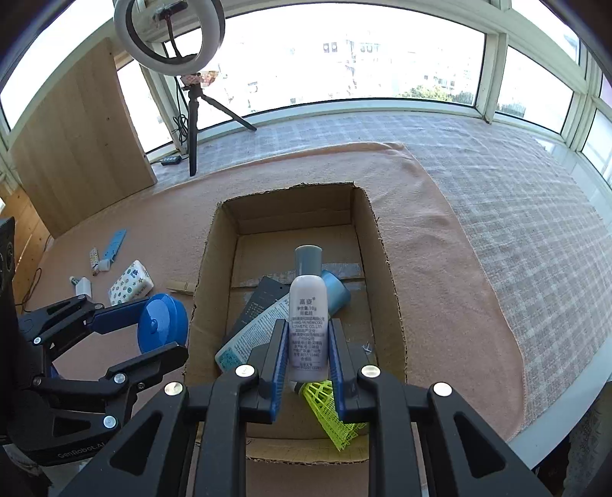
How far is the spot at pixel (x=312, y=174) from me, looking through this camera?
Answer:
Somewhere near 36.6 centimeters.
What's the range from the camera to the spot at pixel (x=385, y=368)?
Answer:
It's roughly 18.4 centimeters from the lens.
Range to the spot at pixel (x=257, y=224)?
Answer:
Approximately 29.3 centimeters.
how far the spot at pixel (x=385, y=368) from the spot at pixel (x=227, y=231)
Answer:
22.8 centimeters
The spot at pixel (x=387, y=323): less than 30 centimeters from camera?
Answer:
yep
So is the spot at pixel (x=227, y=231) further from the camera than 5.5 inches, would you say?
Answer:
yep
